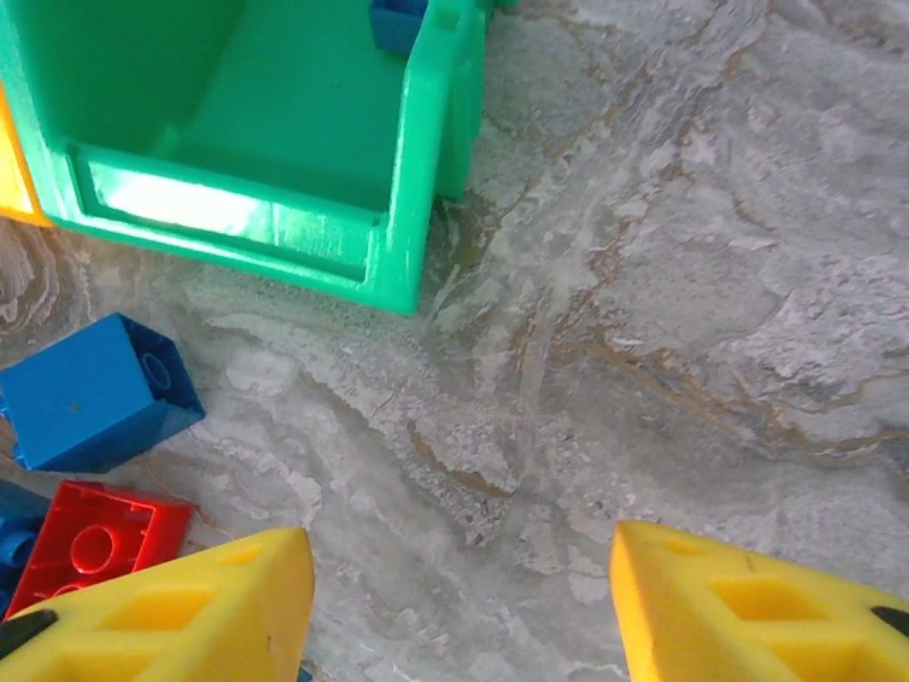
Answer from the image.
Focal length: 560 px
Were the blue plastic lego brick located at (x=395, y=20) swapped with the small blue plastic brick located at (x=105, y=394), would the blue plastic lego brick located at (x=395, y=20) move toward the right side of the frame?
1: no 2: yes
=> 1
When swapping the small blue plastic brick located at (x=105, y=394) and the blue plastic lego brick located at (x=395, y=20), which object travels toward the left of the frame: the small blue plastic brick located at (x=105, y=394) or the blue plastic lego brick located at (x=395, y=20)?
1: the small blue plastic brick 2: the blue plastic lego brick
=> 2
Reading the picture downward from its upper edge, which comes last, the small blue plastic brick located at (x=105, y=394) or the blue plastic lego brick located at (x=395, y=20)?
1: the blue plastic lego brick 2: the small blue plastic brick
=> 2
